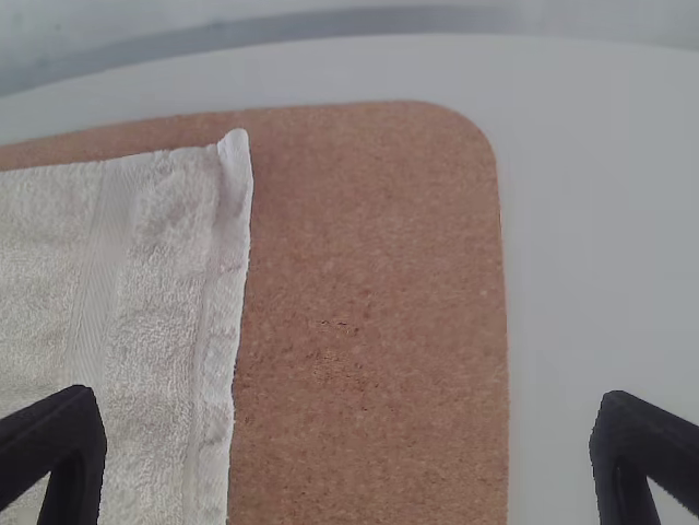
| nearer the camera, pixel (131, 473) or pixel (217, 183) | pixel (131, 473) |
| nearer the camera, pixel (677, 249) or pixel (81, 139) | pixel (677, 249) |
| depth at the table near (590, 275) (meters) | 0.26 |
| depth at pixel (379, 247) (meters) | 0.26 |
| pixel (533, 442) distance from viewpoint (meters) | 0.22 |
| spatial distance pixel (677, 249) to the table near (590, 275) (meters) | 0.05 |
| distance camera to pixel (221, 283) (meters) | 0.26 |
